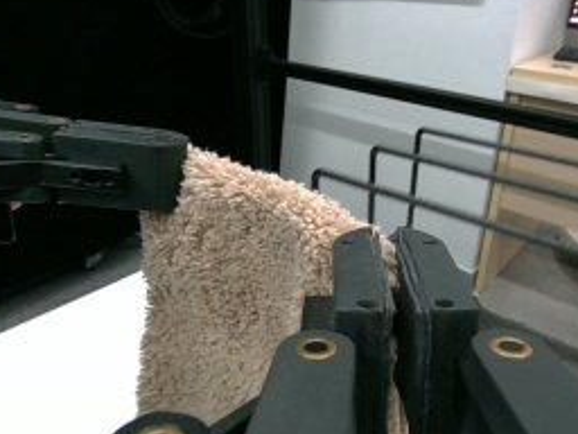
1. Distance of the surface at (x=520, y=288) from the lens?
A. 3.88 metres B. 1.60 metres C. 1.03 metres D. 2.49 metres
B
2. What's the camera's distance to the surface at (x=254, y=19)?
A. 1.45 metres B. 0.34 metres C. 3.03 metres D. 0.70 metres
A
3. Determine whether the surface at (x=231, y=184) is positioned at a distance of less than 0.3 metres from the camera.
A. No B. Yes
B
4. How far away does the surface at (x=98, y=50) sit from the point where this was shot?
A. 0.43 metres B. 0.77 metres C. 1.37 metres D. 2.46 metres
C
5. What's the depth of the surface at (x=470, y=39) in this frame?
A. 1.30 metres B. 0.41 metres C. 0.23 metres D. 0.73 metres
A
